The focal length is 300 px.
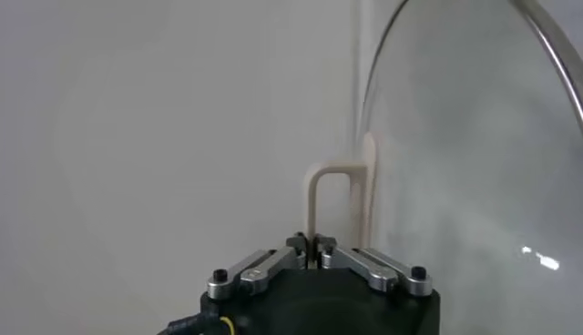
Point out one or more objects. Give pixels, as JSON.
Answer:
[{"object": "glass", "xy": [475, 183]}]

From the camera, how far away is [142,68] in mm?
528

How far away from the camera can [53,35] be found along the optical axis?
508 millimetres

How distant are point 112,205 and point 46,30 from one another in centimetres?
32.8

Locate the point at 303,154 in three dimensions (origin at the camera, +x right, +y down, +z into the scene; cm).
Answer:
(1.8, -3.1, 57.5)

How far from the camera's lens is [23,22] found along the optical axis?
0.502 m

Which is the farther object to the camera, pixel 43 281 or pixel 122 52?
pixel 43 281

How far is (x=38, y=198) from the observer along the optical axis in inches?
23.33

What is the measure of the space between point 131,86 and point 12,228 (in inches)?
15.69

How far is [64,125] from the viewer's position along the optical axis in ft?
1.810

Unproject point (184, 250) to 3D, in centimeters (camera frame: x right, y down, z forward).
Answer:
(-23.4, 17.1, 63.4)

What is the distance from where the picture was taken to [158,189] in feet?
1.950

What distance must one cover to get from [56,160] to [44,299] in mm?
334

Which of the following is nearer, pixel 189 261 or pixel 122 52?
pixel 122 52

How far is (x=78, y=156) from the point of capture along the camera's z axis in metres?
0.571

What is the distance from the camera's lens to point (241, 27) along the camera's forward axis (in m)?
0.513

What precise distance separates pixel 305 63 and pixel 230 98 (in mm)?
149

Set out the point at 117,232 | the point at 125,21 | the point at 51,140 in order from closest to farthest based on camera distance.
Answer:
the point at 125,21 < the point at 51,140 < the point at 117,232
